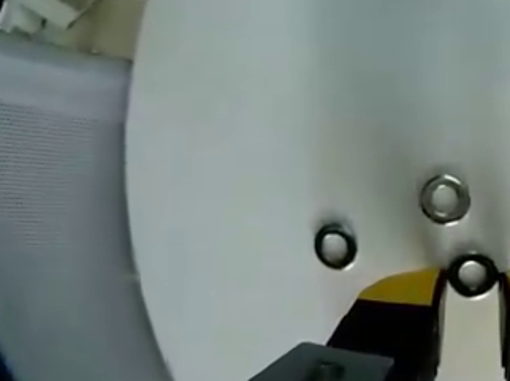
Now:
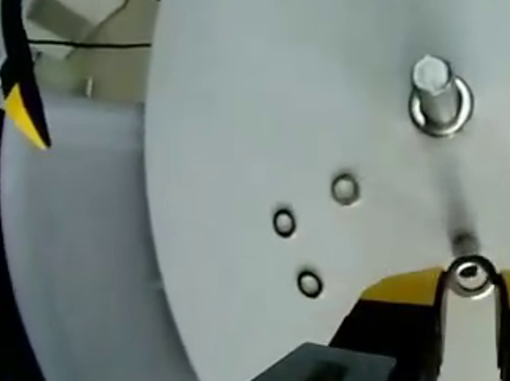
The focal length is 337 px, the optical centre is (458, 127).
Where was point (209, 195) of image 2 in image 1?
[211, 193]
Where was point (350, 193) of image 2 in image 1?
[445, 203]
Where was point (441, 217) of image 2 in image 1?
out of view
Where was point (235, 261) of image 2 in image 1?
[248, 292]
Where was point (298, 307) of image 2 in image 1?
hidden
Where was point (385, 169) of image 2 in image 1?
[501, 169]
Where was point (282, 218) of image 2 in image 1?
[328, 237]
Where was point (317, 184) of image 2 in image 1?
[390, 187]
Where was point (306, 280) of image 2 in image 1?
hidden
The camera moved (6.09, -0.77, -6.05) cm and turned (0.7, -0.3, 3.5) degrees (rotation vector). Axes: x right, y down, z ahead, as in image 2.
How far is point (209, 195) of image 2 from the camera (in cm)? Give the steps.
Match in image 1: (211, 193)
Lens distortion: too large to triangulate
Estimated depth ~ 19.0 cm
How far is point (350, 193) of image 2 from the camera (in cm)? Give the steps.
Match in image 1: (445, 203)
Lens distortion: small
Without the rotation = (445, 203) rotated by (-0.7, 0.3, -3.5) degrees = (452, 208)
Disparity in x = 452 - 350 = 102 px
Pixels from centre = 452 - 458 = -6 px
Depth = (focal length * move right - pixels from centre * move ahead) / disparity = (337 * 6.09 - (-6) * (-6.05)) / 102 = (2052.33 - 36.3) / 102 = 2016.03 / 102 = 19.8 cm
